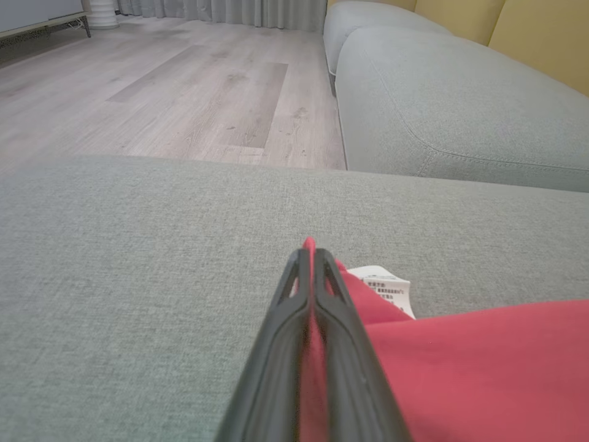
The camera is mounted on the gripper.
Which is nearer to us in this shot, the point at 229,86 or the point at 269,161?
the point at 269,161
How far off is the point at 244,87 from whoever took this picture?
1604 mm
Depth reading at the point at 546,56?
904 mm
